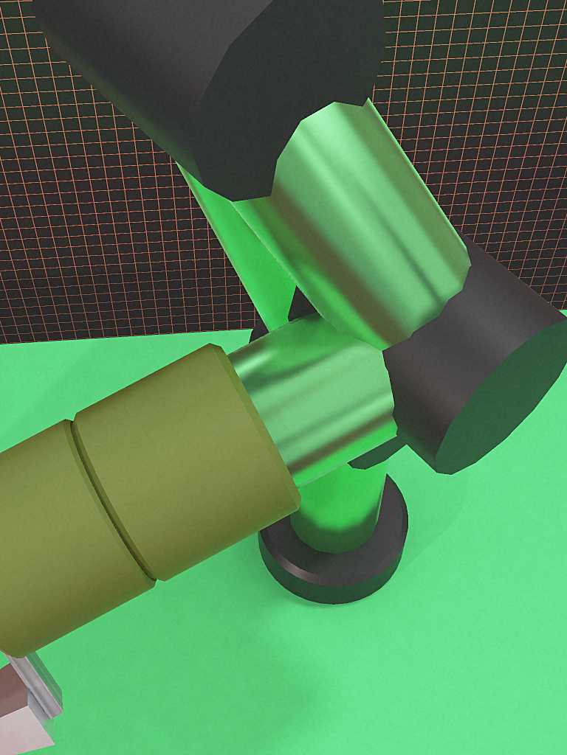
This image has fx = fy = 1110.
nearest to cam (the point at (128, 425)|the point at (49, 652)) = point at (128, 425)
nearer item, the point at (398, 472) vs the point at (376, 472) = point at (376, 472)
the point at (17, 473) depth (from camera) (mm) = 373
lens-to-point at (163, 586) distance (mm) = 694
the point at (24, 404) camera range (mm) = 769
